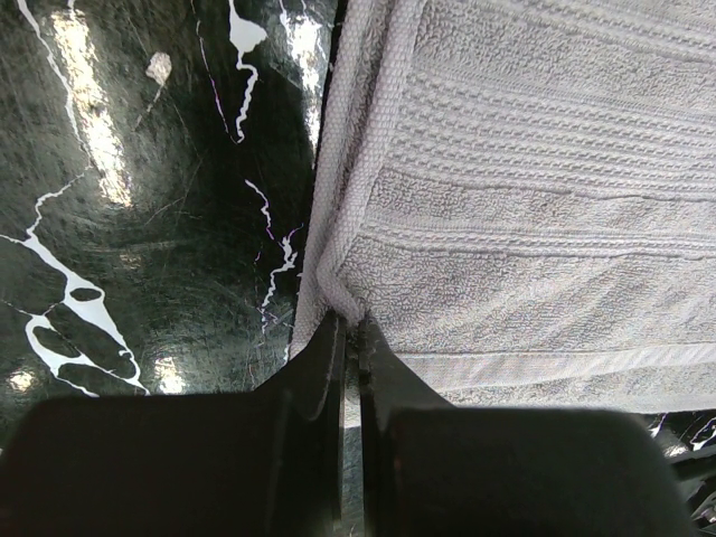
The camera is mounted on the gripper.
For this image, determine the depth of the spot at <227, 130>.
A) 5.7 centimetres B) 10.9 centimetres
B
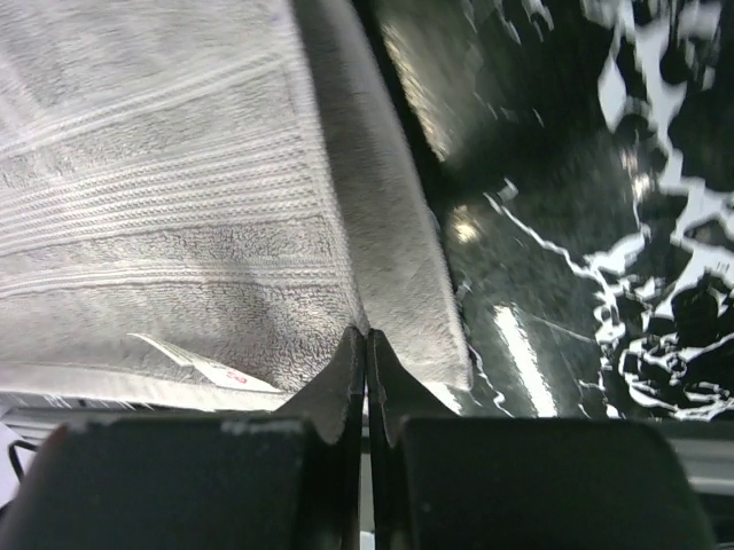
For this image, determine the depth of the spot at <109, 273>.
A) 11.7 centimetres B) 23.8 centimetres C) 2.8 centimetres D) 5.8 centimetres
B
